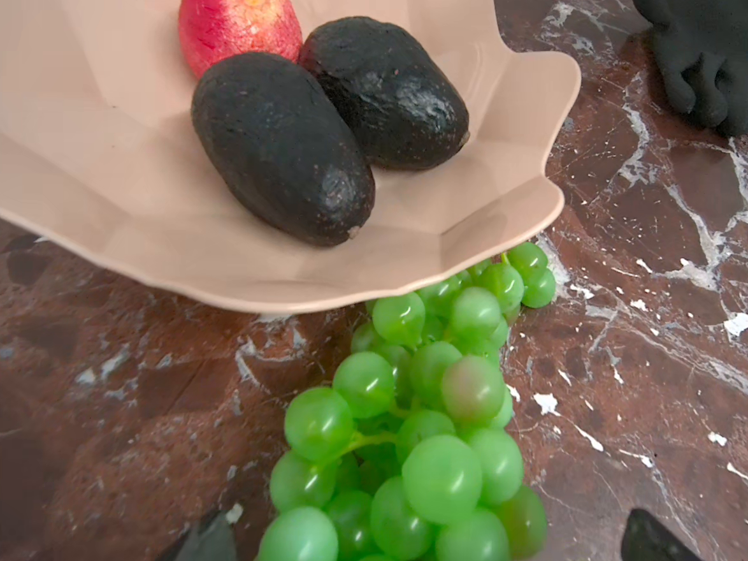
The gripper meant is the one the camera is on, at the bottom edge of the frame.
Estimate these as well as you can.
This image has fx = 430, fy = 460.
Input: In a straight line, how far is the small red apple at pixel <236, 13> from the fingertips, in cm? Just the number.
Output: 21
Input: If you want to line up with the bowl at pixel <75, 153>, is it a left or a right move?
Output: left
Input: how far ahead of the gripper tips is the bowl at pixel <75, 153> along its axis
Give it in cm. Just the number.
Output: 11
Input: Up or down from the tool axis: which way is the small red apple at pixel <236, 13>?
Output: up
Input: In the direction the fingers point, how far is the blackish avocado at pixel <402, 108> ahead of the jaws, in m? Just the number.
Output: 0.15
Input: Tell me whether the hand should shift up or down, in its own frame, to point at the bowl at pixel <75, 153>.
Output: up
